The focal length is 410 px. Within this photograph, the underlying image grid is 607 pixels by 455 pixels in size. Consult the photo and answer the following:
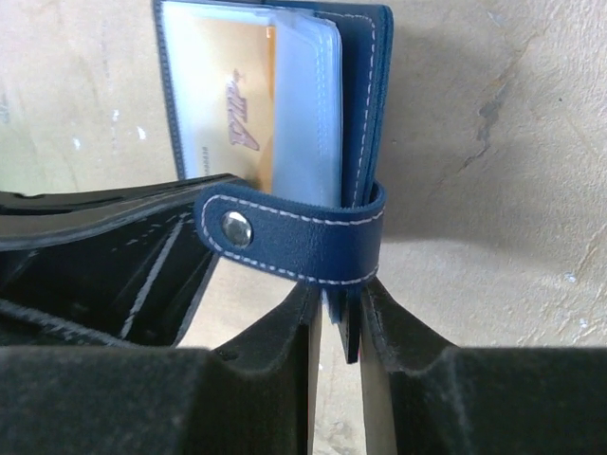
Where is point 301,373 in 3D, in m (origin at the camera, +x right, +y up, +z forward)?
(0.000, -0.032, 0.090)

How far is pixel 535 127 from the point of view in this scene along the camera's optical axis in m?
0.125

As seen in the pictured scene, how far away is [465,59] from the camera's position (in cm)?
12.9

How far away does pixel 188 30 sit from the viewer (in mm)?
179

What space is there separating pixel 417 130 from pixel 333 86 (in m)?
0.061

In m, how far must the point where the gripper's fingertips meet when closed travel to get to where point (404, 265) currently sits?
0.039

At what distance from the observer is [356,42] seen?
0.310 ft

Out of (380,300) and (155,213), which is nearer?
(380,300)

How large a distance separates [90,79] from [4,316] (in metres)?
0.170

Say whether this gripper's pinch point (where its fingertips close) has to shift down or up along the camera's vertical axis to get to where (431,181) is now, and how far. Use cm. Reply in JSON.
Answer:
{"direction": "up", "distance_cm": 3.5}

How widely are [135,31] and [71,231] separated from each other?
0.127m

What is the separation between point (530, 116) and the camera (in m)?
0.124

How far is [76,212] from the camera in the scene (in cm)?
14.3

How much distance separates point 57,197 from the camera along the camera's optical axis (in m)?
0.155

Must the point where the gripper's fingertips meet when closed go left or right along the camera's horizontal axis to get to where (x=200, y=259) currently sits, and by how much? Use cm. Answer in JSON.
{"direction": "left", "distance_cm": 5.3}

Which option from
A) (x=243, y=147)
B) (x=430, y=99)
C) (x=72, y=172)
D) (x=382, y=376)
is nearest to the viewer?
(x=382, y=376)

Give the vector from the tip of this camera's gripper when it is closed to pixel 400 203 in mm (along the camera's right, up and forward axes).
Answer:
(26, 27, 15)

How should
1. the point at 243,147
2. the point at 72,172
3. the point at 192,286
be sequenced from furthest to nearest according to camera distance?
1. the point at 72,172
2. the point at 243,147
3. the point at 192,286

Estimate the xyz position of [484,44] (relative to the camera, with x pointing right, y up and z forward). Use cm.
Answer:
(5.7, 5.8, 12.5)

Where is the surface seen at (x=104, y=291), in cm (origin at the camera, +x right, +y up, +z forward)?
(-6.7, -2.2, 14.7)

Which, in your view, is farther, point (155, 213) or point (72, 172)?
point (72, 172)

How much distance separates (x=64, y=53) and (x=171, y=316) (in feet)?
0.601

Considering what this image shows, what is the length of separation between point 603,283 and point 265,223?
0.117 meters

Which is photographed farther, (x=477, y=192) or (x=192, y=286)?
(x=192, y=286)

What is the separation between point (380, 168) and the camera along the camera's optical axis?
6.40 inches

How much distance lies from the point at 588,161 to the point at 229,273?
0.189 meters

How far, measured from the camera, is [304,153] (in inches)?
4.61
